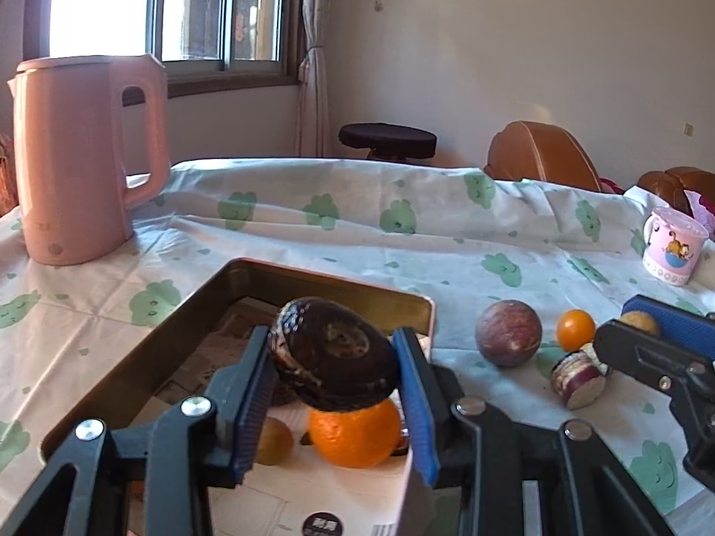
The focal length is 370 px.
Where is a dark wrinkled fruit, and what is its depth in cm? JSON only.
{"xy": [339, 363], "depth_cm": 9.9}
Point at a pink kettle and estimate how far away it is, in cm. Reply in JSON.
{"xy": [75, 195], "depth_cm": 30.2}
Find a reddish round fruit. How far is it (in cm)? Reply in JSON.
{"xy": [509, 325], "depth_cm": 22.0}
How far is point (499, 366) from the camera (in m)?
0.234
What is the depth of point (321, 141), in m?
2.383
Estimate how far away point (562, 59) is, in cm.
188.2
